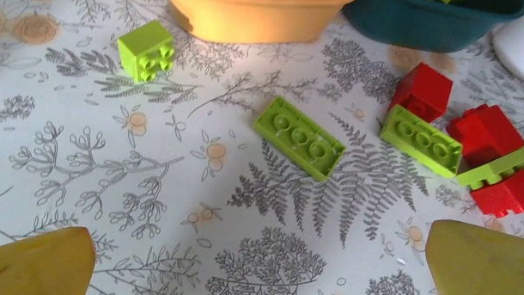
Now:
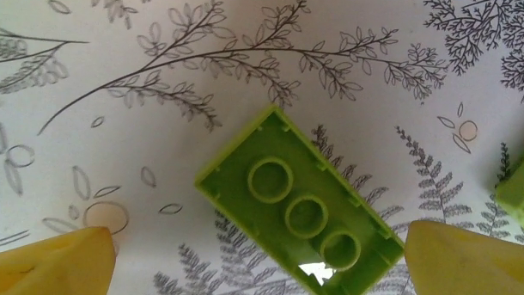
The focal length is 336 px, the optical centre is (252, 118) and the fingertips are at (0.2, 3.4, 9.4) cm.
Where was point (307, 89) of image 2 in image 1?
[288, 99]
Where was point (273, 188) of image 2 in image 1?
[284, 126]
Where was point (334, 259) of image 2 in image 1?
[316, 154]
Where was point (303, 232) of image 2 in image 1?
[300, 142]
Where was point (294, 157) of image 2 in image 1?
[290, 114]
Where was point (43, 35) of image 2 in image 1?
[188, 84]
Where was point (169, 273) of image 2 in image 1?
[245, 175]
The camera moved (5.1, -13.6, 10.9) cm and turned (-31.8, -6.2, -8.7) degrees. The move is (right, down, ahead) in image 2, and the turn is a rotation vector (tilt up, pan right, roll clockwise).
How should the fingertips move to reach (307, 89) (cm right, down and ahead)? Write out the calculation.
Same point in image 1: (288, 99)
Lens distortion: small
Corrected for the turn = (288, 99) rotated by (31.8, 6.2, 8.7) degrees = (358, -109)
Disparity in y = -109 - 89 = -198 px
Pixels from centre = -109 - 118 = -227 px
Depth = (focal length × move down - pixels from centre × move ahead) / disparity = (336 × (-13.6) - (-227) × 10.9) / (-198) = (-4569.6 - (-2474.3)) / (-198) = -2095.3 / (-198) = 10.6 cm
Right of the camera = (x - centre x) × depth / focal length = (307 - 252) × 10.6 / 336 = 1.7 cm
Down from the camera = (y - centre y) × depth / focal length = (89 - 118) × 10.6 / 336 = -0.9 cm
Offset = (right, down, depth) - fingertips = (1.7, -0.9, 10.6) - (0.2, 3.4, 9.4) = (1.5, -4.3, 1.2) cm
Would closing now pinch that exact spot? no
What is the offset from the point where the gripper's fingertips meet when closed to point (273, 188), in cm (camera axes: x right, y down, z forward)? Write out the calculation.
Same point in image 1: (284, 126)
Lens distortion: small
Corrected for the turn = (284, 126) rotated by (31.8, 6.2, 8.7) degrees = (344, -71)
Disparity in y = -71 - 188 = -259 px
Pixels from centre = -71 - 118 = -189 px
Depth = (focal length × move down - pixels from centre × move ahead) / disparity = (336 × (-13.6) - (-189) × 10.9) / (-259) = (-4569.6 - (-2060.1)) / (-259) = -2509.5 / (-259) = 9.7 cm
Right of the camera = (x - centre x) × depth / focal length = (273 - 252) × 9.7 / 336 = 0.6 cm
Down from the camera = (y - centre y) × depth / focal length = (188 - 118) × 9.7 / 336 = 2.0 cm
Offset = (right, down, depth) - fingertips = (0.6, 2.0, 9.7) - (0.2, 3.4, 9.4) = (0.4, -1.4, 0.3) cm
Would closing now pinch that exact spot? maybe
